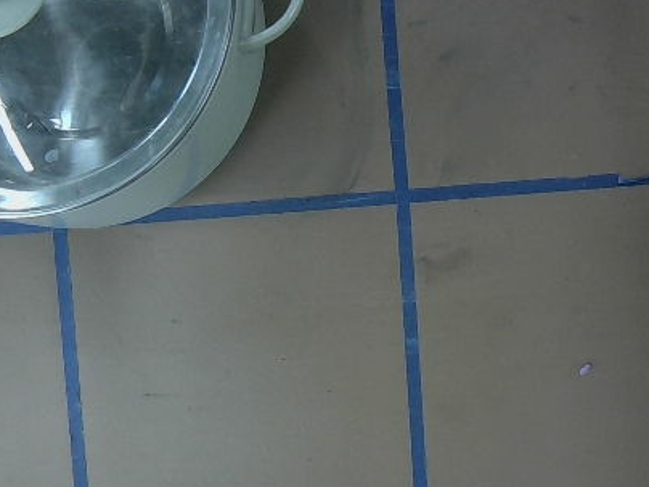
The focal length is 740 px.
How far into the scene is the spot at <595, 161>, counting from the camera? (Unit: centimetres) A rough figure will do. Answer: 52 centimetres
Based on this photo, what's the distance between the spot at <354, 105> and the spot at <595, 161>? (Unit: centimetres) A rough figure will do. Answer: 17 centimetres
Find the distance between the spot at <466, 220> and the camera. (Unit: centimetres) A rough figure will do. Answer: 52 centimetres
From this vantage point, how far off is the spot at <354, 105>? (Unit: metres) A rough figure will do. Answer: 0.52 metres
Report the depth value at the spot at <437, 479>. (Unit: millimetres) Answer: 527 millimetres
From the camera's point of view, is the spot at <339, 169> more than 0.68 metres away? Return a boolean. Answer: false
